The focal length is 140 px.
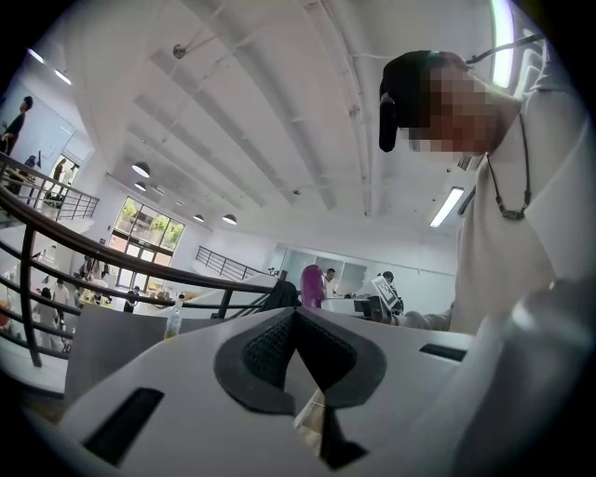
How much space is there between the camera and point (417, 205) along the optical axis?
2625 millimetres

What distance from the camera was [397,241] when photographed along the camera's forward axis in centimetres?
320.2

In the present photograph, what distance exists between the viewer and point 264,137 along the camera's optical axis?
269.2 cm

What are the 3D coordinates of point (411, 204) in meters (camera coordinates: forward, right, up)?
(2.713, 2.707, 0.796)

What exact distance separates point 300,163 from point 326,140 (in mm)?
986

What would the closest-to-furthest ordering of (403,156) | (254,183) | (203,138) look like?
1. (403,156)
2. (203,138)
3. (254,183)

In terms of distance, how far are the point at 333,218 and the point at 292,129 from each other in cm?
281.5

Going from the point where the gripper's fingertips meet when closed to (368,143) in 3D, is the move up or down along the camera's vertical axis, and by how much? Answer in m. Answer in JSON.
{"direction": "up", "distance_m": 1.490}

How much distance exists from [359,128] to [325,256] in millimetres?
4159

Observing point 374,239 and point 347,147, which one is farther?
point 374,239

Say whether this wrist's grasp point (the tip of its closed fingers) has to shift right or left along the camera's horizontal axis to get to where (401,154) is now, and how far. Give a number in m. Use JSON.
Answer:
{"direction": "right", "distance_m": 1.767}

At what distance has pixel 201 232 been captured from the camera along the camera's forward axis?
673.6 cm

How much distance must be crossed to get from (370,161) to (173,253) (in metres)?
8.516

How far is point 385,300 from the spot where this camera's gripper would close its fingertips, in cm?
21.0

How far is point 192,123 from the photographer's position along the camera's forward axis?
94.62 inches

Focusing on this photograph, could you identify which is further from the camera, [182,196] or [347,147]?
[182,196]

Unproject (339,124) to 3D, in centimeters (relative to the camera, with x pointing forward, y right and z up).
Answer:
(189.0, 72.3, 187.7)

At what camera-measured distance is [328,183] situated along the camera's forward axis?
345.3 cm

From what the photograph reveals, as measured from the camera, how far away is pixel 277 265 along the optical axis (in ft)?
18.100

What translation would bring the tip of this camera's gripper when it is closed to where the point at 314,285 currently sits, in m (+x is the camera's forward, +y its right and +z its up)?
(0.126, 0.025, -0.028)

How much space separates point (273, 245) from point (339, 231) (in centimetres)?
247.3

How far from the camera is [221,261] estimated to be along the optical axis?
19.474ft

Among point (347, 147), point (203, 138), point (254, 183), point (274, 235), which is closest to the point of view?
point (347, 147)

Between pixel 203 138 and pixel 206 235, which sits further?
pixel 206 235

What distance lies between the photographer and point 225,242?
20.605 feet

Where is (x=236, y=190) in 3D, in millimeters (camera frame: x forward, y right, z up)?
(4884, -2209, 1789)

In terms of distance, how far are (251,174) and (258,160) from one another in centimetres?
79.3
